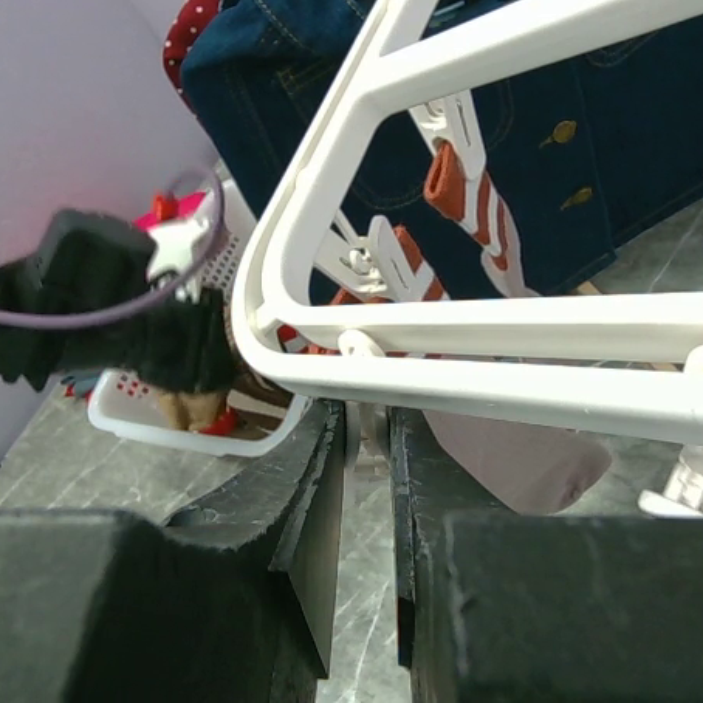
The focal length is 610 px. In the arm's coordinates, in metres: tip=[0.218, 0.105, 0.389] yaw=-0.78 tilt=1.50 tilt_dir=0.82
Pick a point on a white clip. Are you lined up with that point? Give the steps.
White clip: pixel (446, 118)
Where the gripper would land if lowered straight down: (369, 403)
Gap right in the image: about 0.020 m
Gap up in the image: about 0.124 m
Image right, in the arm's axes = (cos(yaw), sin(yaw)) = (cos(-0.78), sin(-0.78)) = (0.711, -0.703)
Image up, in the arm's axes = (-sin(yaw), cos(yaw)) = (0.703, 0.711)
Move = gap right * image right + gap up * image up = 0.020 * (0.711, -0.703) + 0.124 * (0.703, 0.711) = (0.101, 0.074) m
Target = tip + move = (0.218, 0.105) + (0.101, 0.074) = (0.319, 0.179) m
Length of the move = sqrt(0.101^2 + 0.074^2) = 0.125 m
Lined up (within 0.02 m)? 0.125 >= 0.02, so no
